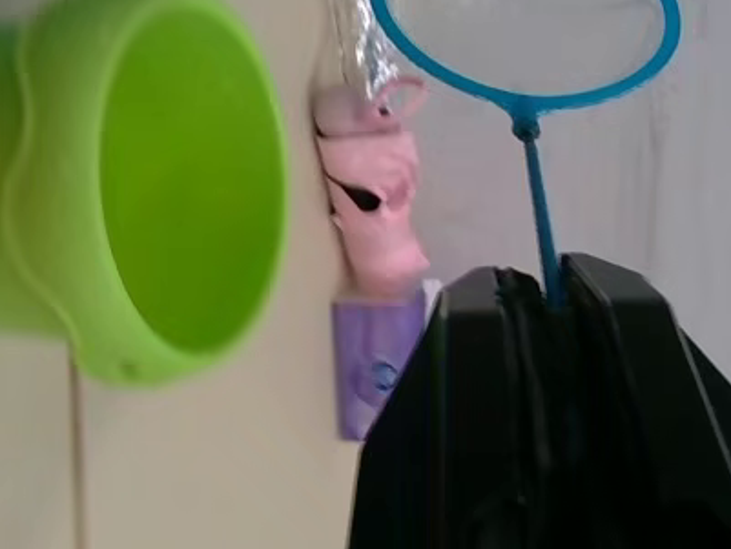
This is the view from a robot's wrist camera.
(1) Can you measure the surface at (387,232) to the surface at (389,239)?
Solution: 6mm
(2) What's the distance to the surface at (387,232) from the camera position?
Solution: 516mm
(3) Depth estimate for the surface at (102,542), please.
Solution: 272mm
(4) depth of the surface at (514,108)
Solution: 169mm
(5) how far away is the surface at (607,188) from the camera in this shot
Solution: 608mm
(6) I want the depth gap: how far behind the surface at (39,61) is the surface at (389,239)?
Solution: 372mm
